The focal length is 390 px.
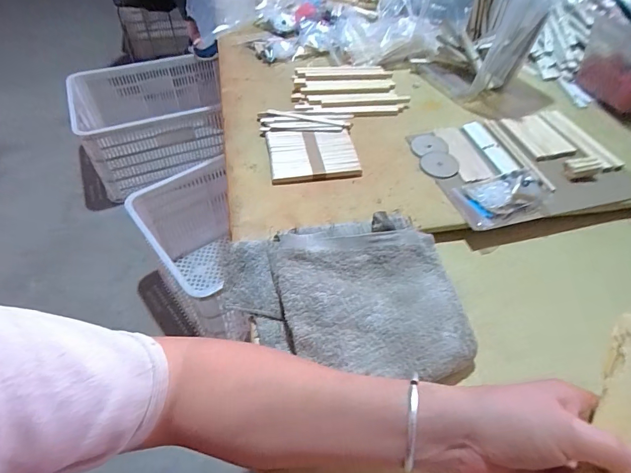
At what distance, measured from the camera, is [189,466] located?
1.727ft

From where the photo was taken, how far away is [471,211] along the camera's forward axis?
0.504 meters

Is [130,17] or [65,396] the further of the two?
[130,17]

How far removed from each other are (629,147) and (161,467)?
0.828 meters

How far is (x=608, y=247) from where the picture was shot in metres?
0.508

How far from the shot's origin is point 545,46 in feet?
2.605

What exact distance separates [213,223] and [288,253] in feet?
3.299

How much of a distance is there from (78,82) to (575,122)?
1675mm

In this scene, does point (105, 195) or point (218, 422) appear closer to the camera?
point (218, 422)

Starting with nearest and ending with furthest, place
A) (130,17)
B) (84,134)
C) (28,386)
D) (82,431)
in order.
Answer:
(28,386) → (82,431) → (84,134) → (130,17)

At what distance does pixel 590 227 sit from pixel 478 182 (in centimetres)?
15.8

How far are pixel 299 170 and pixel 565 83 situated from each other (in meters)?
0.570

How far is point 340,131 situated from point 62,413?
489 millimetres

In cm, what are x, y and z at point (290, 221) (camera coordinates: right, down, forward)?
(-3.0, -1.8, 48.7)

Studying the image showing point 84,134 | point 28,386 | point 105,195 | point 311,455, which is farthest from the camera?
point 105,195

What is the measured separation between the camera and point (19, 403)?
223 millimetres

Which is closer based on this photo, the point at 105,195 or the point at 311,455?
the point at 311,455

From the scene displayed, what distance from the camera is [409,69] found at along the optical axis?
75.4cm

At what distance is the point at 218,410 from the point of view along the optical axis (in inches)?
11.84

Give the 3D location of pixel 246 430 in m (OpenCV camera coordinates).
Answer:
(-0.052, 0.146, 0.296)

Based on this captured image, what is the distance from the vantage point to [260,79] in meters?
0.707

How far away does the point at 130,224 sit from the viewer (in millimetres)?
1480

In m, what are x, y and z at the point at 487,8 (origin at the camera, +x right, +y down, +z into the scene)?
(0.318, -0.422, 0.728)
